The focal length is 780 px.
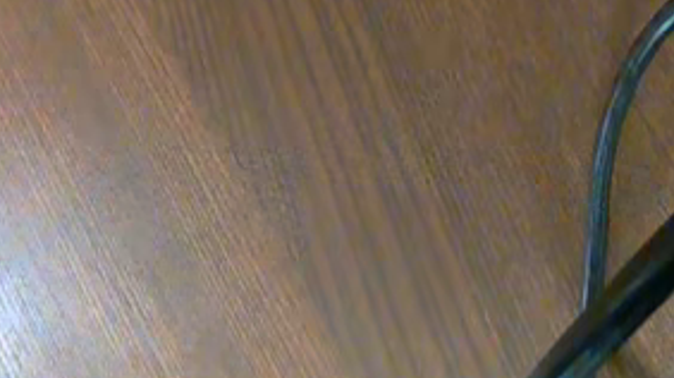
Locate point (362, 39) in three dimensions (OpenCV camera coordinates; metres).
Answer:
(0.008, -0.043, 0.225)

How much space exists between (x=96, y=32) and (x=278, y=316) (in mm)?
108

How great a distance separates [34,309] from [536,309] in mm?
168

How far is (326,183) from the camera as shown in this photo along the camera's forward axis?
0.763 ft

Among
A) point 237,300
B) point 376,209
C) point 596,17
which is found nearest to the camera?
point 596,17

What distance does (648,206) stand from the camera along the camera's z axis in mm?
197

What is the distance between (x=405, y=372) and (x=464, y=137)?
0.070 meters

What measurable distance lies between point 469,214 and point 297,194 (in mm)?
53

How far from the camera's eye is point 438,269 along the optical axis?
0.221m

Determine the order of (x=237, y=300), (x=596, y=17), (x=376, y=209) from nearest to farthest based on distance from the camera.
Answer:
(x=596, y=17)
(x=376, y=209)
(x=237, y=300)

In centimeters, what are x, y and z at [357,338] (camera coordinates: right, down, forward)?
(0.7, 4.4, 23.3)

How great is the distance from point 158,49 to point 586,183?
138mm

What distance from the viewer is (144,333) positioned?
0.262m

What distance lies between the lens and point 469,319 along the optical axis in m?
0.219

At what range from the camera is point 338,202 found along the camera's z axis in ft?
0.760

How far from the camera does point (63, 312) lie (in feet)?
0.896

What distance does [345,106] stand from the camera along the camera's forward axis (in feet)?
0.749

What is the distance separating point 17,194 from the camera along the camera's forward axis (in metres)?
0.277

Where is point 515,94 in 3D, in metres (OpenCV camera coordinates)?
(0.049, -0.026, 0.208)

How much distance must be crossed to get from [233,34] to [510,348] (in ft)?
0.406

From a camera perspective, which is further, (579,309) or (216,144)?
(216,144)

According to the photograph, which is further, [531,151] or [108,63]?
[108,63]

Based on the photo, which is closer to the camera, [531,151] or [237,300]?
[531,151]
